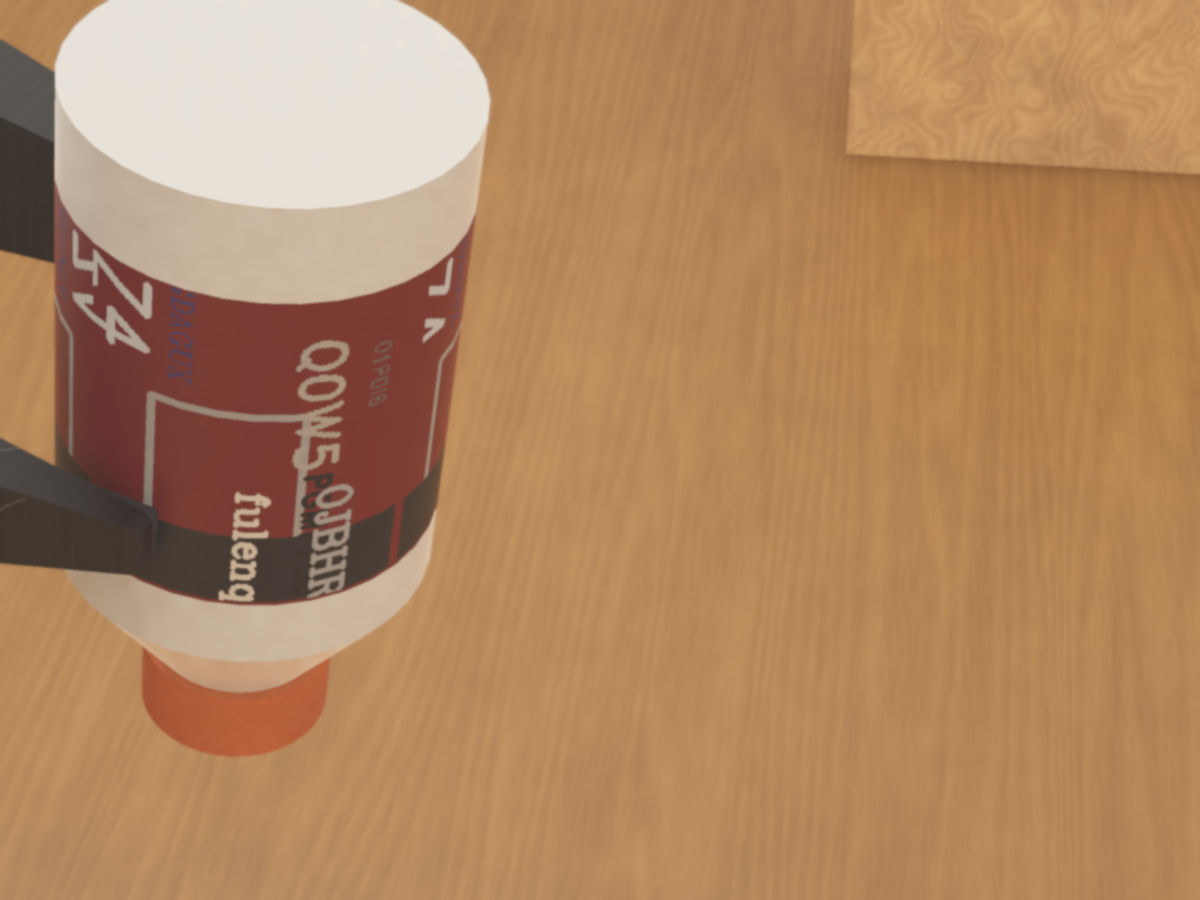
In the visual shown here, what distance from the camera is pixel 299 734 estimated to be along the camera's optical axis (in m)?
0.402

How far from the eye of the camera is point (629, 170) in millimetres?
1884

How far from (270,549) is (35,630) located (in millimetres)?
1182

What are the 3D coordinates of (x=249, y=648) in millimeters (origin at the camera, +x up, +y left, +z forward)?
(-29, 51, 363)

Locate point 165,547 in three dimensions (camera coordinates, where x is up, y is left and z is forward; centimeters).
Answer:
(-1.4, 6.1, 35.2)

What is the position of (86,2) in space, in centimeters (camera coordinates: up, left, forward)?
(37.4, 42.9, 209.9)

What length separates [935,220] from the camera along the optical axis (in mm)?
1826

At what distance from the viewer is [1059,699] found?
1.437 metres

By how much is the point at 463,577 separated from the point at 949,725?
30.9cm

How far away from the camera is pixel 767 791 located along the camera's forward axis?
1383 millimetres

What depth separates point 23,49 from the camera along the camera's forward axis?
2038 millimetres

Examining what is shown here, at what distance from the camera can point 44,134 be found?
15.64 inches

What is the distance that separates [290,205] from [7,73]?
11.2cm

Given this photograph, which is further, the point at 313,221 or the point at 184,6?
the point at 184,6

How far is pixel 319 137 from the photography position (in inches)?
12.83

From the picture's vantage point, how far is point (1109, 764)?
139.6 cm

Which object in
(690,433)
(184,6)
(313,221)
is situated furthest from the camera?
(690,433)

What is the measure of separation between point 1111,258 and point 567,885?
2.285 feet

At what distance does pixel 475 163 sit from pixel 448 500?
1255 millimetres

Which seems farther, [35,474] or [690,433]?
[690,433]

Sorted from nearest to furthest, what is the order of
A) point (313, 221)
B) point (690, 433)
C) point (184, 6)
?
point (313, 221)
point (184, 6)
point (690, 433)

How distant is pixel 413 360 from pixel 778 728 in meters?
1.100
